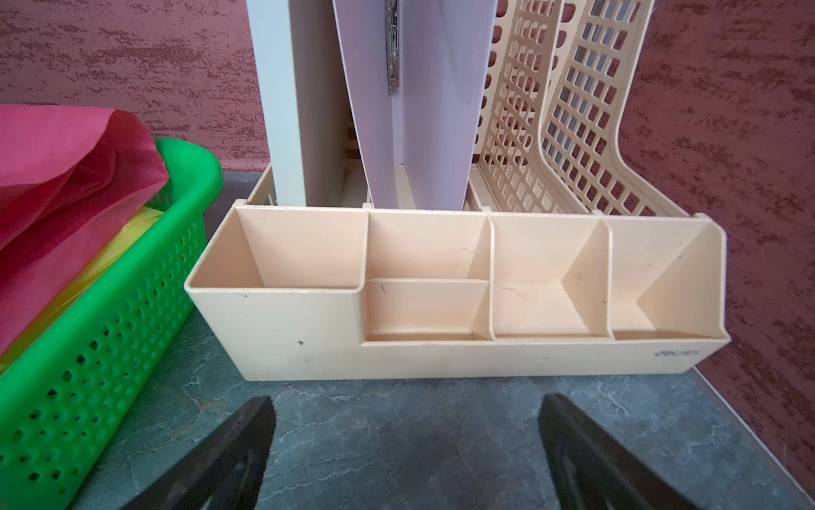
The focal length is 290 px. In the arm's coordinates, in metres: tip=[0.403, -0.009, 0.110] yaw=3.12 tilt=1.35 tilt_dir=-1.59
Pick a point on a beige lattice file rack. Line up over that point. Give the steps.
Beige lattice file rack: at (441, 310)
Where the gripper would land: (398, 499)
Gap right in the picture ≈ 0.028 m
Gap up in the picture ≈ 0.091 m
Picture right, in the arm's axes = (cos(yaw), sin(yaw)) = (cos(3.12), sin(3.12)) = (-1.000, 0.022)
Picture up, in the arm's axes = (-sin(yaw), cos(yaw)) = (-0.022, -1.000)
Move = gap right · picture right + gap up · picture up = 0.028 · (-1.000, 0.022) + 0.091 · (-0.022, -1.000) = (-0.030, -0.090) m
New position = tip + move = (0.403, -0.009) + (-0.030, -0.090) = (0.373, -0.099) m
Length of the move = √((-0.030)² + (-0.090)²) = 0.095 m
Lined up to begin with (within 0.02 m)? 0.095 ≥ 0.02, so no
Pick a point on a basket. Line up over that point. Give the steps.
Basket: at (110, 352)
Where the gripper would land: (398, 499)
Gap right in the picture ≈ -0.153 m
Gap up in the picture ≈ 0.042 m
Picture right, in the arm's axes = (cos(yaw), sin(yaw)) = (cos(3.12), sin(3.12)) = (-1.000, 0.022)
Picture up, in the arm's axes = (-sin(yaw), cos(yaw)) = (-0.022, -1.000)
Move = gap right · picture right + gap up · picture up = -0.153 · (-1.000, 0.022) + 0.042 · (-0.022, -1.000) = (0.152, -0.045) m
New position = tip + move = (0.403, -0.009) + (0.152, -0.045) = (0.555, -0.054) m
Length of the move = √(0.152² + (-0.045)²) = 0.159 m
Lined up to begin with (within 0.02 m)? 0.159 ≥ 0.02, so no
